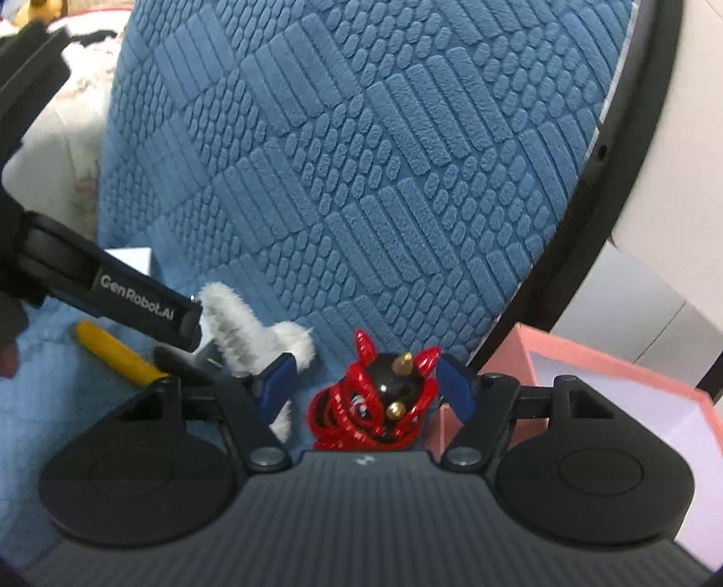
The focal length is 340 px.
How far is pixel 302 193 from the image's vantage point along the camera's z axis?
7.29 inches

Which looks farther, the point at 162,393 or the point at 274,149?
the point at 274,149

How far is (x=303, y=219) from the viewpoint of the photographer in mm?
192

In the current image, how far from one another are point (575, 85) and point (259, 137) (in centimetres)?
17.9

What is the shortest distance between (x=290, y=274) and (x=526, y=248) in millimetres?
146

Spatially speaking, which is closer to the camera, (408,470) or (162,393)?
(408,470)

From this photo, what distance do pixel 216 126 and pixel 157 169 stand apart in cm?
6.8

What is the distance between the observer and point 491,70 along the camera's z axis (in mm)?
130

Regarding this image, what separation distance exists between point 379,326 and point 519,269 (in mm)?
94

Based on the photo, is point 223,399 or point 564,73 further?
point 564,73

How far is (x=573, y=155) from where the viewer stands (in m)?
0.138

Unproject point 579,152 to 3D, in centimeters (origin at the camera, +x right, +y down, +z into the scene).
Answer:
(11.2, -6.9, 13.7)

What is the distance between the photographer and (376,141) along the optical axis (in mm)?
160

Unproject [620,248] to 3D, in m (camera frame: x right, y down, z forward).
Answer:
(0.155, -0.022, 0.157)

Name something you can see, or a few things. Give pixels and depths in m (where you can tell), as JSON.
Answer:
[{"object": "red figurine", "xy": [374, 402], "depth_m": 0.153}, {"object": "pink box", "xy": [601, 383]}]

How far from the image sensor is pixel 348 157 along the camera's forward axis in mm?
169

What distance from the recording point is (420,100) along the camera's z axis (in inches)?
5.79

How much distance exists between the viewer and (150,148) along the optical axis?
0.190 meters
